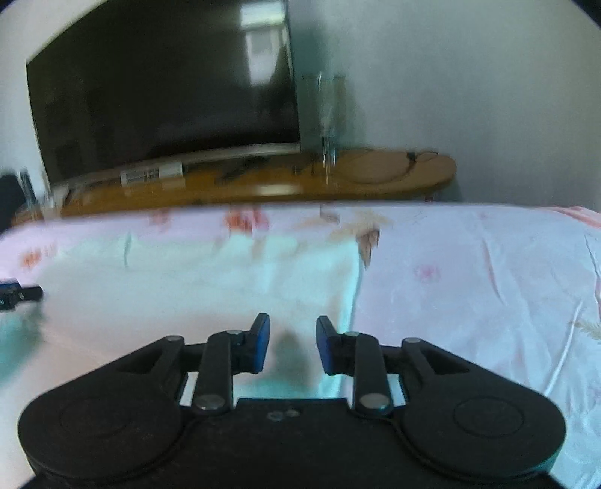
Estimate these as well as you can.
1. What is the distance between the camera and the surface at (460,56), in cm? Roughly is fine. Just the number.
68
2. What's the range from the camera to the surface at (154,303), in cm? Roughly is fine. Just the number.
23
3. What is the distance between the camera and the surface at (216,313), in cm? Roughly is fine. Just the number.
22
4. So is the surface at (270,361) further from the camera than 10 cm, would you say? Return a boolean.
true
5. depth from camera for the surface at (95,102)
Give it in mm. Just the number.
702
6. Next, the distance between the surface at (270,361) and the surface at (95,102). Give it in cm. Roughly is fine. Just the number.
108
